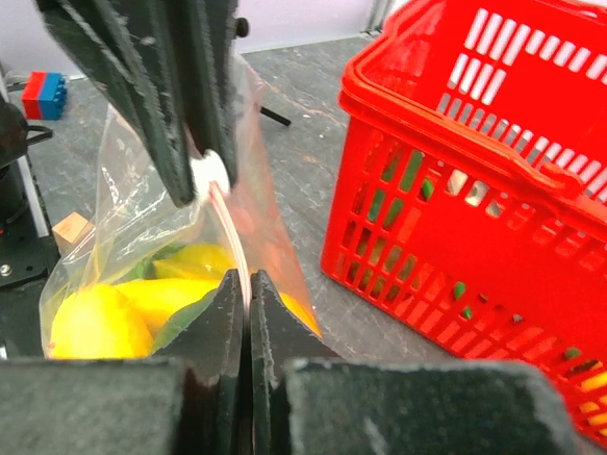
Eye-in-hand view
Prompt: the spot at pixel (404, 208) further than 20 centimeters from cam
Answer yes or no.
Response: Yes

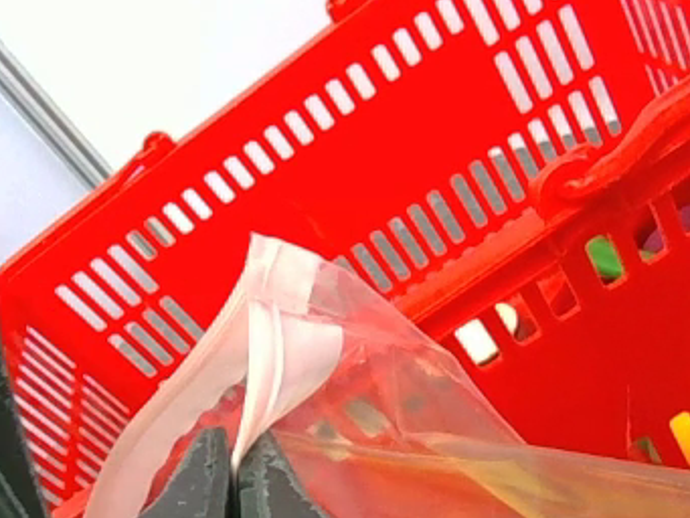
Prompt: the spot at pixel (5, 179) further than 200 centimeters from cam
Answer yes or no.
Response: No

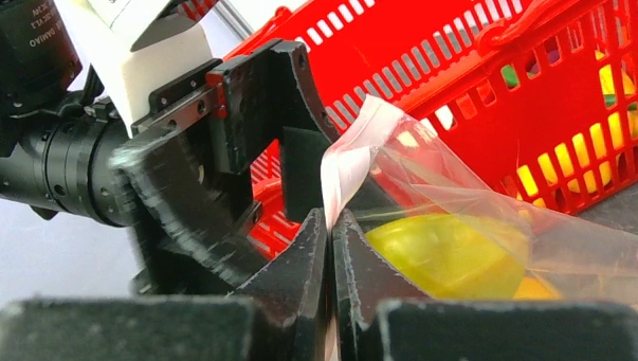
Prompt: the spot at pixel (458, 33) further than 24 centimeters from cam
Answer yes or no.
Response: Yes

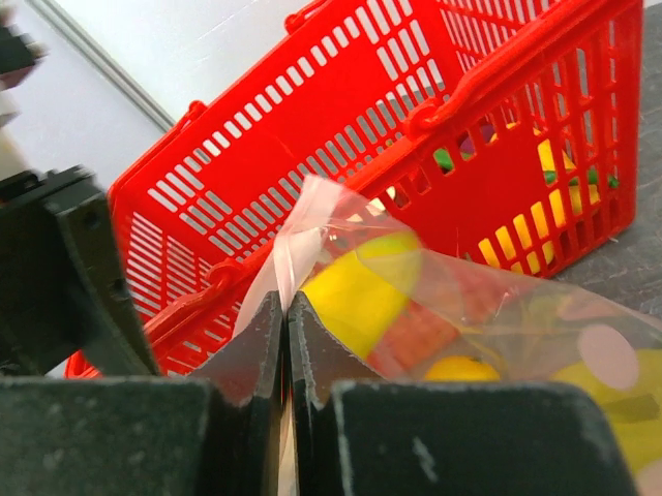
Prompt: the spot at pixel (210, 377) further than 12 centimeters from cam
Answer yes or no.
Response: No

